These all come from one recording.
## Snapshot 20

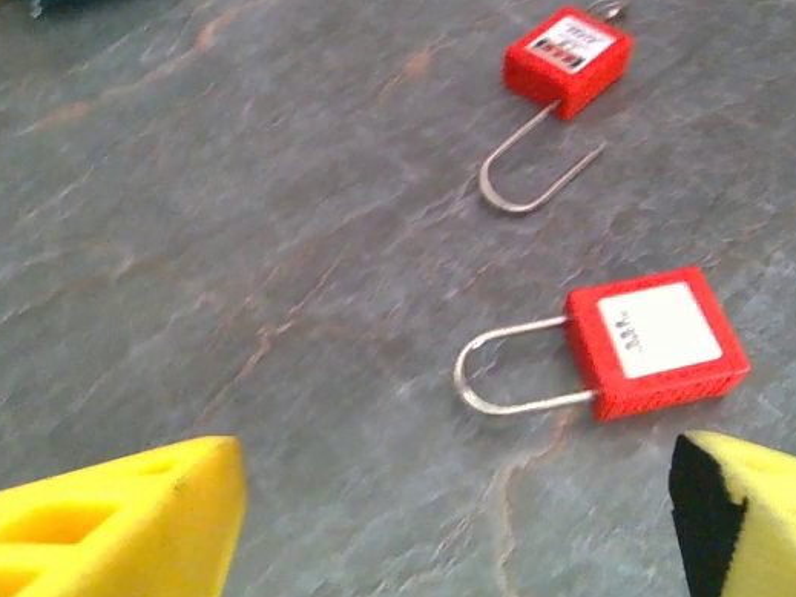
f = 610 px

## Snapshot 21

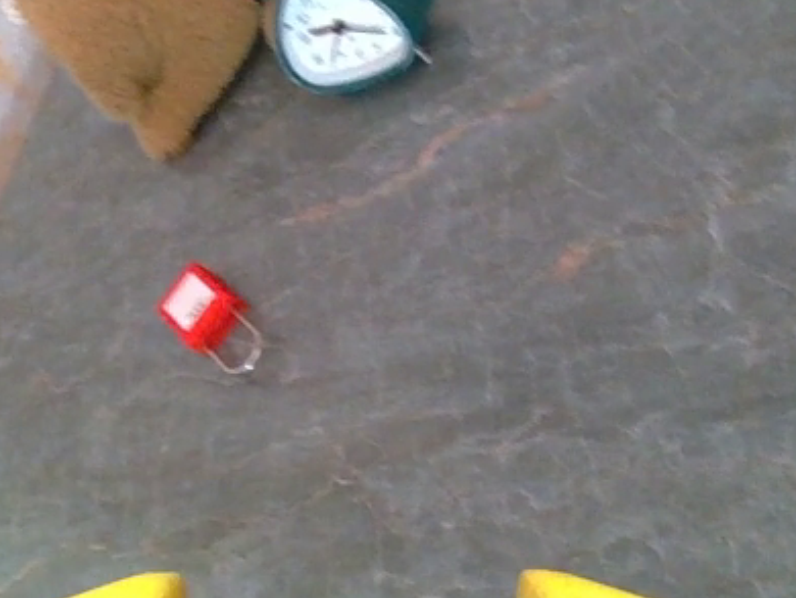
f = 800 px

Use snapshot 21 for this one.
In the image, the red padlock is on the left.
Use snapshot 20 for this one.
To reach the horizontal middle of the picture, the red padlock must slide left.
